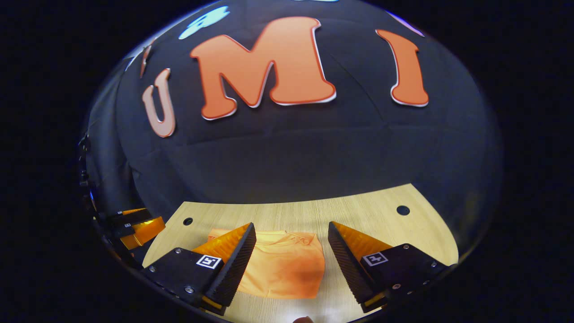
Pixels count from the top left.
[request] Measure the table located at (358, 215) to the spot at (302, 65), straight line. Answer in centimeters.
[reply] In the real scene, the table located at (358, 215) and the spot at (302, 65) are separated by 48.8cm, point to point.
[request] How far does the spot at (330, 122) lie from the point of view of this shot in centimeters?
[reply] From where the picture was taken, the spot at (330, 122) is about 32.1cm away.
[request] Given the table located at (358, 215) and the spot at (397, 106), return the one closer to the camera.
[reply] Of the spot at (397, 106) and the table located at (358, 215), the one nearer the lens is the spot at (397, 106).
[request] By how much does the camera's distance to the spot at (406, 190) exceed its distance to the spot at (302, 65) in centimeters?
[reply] Seen from the camera, the spot at (406, 190) lies further off than the spot at (302, 65) by about 16.7cm.
